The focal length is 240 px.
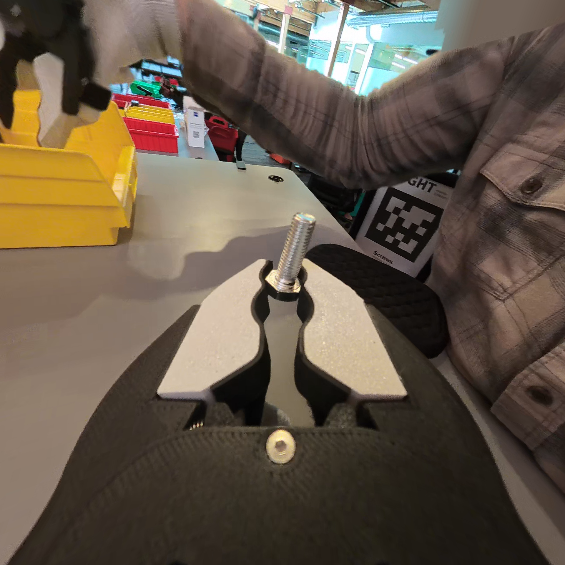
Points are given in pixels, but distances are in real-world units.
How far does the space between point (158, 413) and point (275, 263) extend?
0.257 metres

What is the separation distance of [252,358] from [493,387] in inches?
9.99

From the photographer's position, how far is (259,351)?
0.074m

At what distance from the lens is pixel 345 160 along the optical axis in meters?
0.329

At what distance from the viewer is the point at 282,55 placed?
271mm

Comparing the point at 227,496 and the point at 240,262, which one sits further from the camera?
the point at 240,262

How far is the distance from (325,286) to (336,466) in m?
0.068

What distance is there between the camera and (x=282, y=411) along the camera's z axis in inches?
7.02

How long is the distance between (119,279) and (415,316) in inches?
12.32

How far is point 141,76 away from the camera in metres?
3.792

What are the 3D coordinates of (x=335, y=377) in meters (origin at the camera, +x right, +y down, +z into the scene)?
(0.015, 0.027, 0.067)

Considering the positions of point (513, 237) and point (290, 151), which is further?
point (290, 151)

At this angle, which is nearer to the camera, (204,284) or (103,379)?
(103,379)

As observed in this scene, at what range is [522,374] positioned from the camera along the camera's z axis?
18.2cm

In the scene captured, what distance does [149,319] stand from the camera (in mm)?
211

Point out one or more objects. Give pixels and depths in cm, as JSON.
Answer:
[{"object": "grey bench", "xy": [189, 211], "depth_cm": 35.9}, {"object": "yellow bin", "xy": [61, 195], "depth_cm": 21.4}, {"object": "checked sleeve", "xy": [321, 107], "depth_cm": 29.2}, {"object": "silver bolt", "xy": [292, 253], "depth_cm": 9.9}]

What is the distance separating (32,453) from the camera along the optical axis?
134mm

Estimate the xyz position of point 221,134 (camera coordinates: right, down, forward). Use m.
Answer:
(-0.540, -1.313, 2.097)
